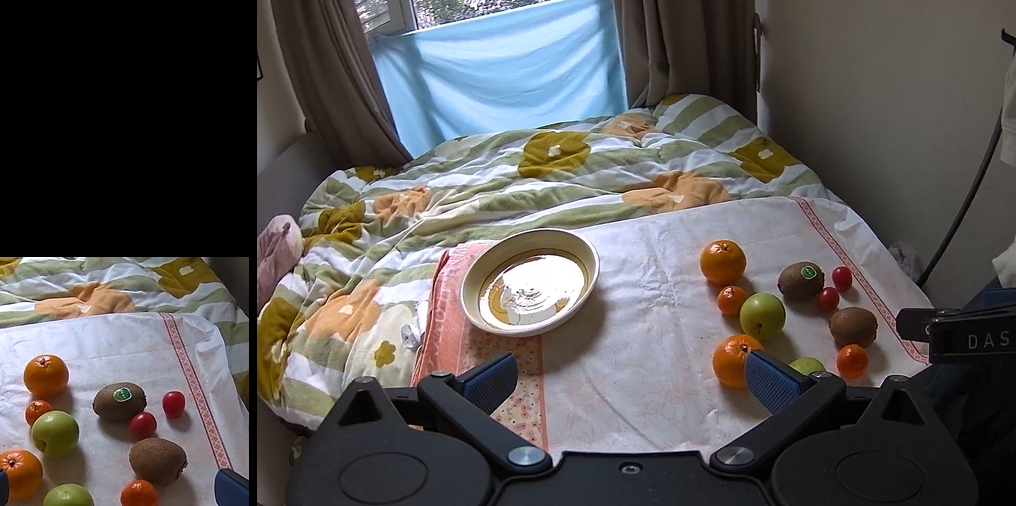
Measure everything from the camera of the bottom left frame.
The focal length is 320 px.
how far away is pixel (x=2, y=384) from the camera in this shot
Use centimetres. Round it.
45 cm from the camera.
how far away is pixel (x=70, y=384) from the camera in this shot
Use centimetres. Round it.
45 cm from the camera.
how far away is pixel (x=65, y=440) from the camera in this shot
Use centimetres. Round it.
35 cm from the camera.
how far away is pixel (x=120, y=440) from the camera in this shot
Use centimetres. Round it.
39 cm from the camera.
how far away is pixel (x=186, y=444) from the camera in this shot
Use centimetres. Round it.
39 cm from the camera.
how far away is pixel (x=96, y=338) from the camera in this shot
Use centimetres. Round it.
53 cm from the camera.
